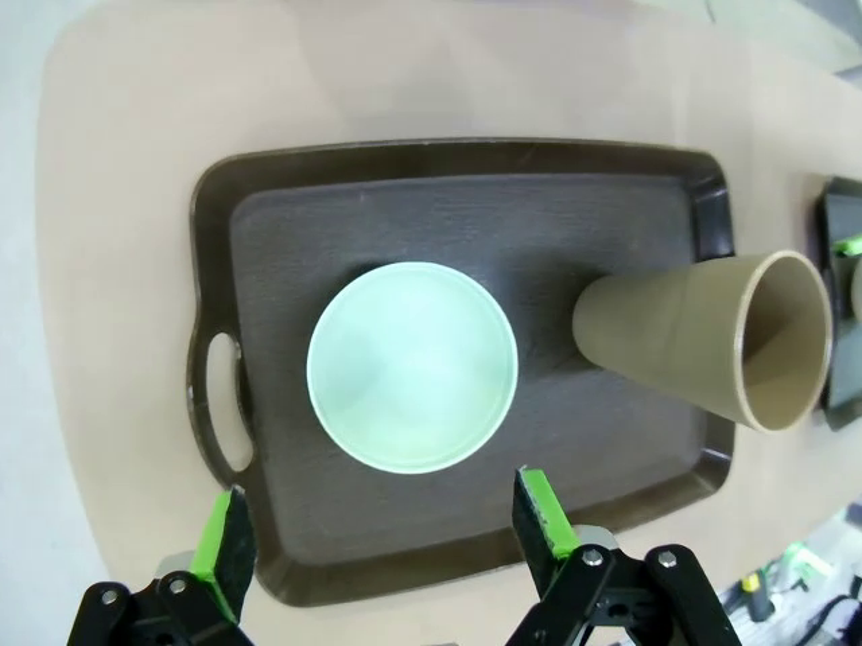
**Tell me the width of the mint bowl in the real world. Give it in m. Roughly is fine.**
0.12 metres

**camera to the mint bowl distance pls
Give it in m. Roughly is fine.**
0.30 metres

